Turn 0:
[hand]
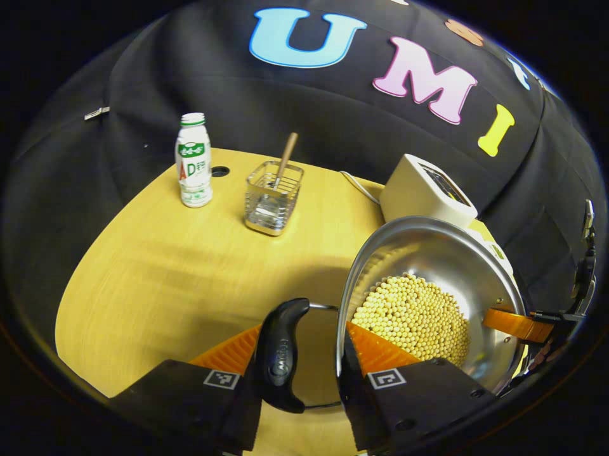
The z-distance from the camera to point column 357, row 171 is 67 centimeters.
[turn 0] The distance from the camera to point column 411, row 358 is 7 centimeters.
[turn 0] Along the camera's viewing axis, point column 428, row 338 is 16 centimeters out.
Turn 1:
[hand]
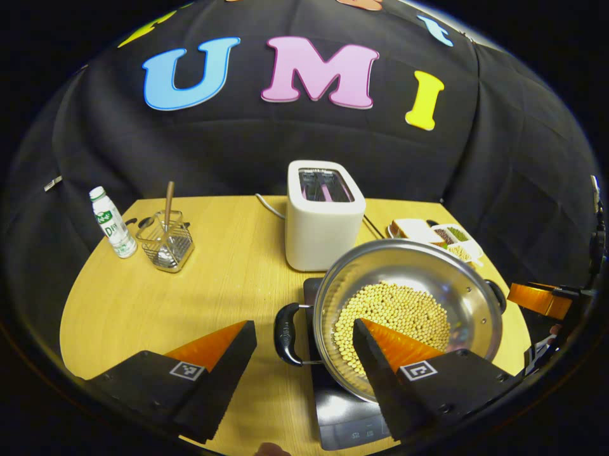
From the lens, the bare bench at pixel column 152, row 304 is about 25 centimeters away.
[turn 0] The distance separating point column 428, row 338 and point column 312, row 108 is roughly 65 centimeters.
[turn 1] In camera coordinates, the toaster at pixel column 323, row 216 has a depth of 29 centimeters.
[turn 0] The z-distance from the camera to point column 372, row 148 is 61 centimeters.
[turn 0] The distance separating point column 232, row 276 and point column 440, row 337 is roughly 27 centimeters.
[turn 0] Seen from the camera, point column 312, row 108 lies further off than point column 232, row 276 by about 27 centimeters.
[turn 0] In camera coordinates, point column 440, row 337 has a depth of 16 centimeters.
